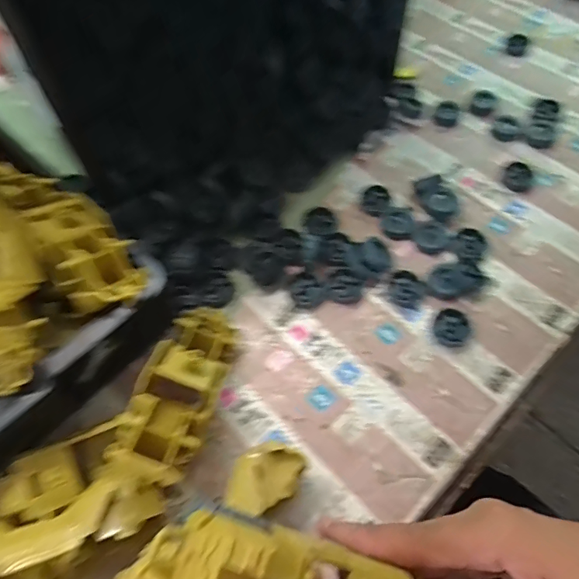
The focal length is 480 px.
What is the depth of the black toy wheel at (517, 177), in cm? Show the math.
Edges: (500, 177), (533, 177)
Real size ≈ 3.7 cm
Size in pixels = 533 - 500 = 33 px
Depth = focal length · real size / size in pixels = 480 · 3.7 / 33 = 53.8 cm
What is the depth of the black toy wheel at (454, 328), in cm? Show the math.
Edges: (431, 328), (472, 328)
Real size ≈ 3.9 cm
Size in pixels = 472 - 431 = 41 px
Depth = focal length · real size / size in pixels = 480 · 3.9 / 41 = 45.7 cm
